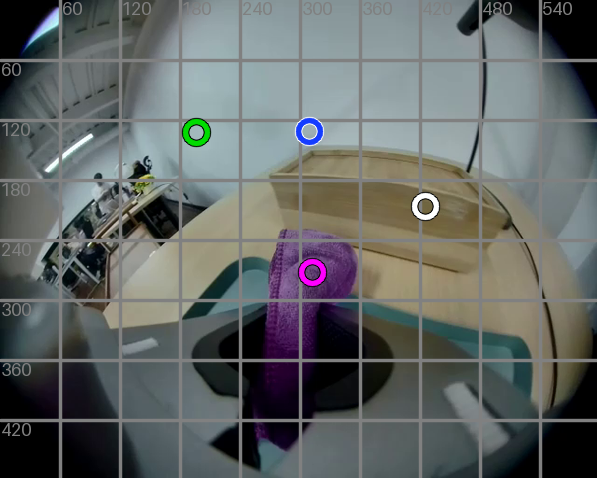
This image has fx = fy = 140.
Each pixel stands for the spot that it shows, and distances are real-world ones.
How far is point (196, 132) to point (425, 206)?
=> 1613 millimeters
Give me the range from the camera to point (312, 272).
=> 76 millimeters
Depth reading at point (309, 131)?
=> 625 millimeters
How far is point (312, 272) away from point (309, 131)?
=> 789 millimeters
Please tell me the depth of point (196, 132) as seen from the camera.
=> 930 millimeters
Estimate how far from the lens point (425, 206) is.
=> 80 millimeters
